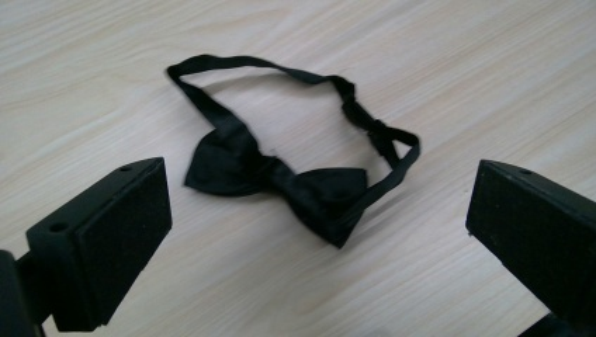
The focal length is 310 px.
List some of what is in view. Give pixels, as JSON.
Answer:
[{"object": "black bow tie", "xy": [281, 177]}]

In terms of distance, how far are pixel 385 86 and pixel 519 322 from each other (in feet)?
0.500

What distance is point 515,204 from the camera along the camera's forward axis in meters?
0.076

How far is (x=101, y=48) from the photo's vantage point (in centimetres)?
20.0

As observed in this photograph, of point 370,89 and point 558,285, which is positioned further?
point 370,89

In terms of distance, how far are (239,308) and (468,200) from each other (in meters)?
0.143

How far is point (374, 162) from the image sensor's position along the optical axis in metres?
0.182

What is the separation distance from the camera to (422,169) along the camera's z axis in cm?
18.2

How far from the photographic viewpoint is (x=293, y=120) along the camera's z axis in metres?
0.188

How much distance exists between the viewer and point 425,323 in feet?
0.530

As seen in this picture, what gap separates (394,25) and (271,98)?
98 millimetres

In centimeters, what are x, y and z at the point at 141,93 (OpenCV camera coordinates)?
(-9.9, -4.8, 19.2)

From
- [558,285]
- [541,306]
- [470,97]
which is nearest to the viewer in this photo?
[558,285]

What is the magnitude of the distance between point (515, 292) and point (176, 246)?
18.8 cm

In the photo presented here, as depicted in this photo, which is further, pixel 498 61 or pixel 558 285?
pixel 498 61

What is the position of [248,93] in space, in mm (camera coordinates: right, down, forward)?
(-32, -48, 193)

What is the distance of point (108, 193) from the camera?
2.79 inches

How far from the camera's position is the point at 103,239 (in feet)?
0.211
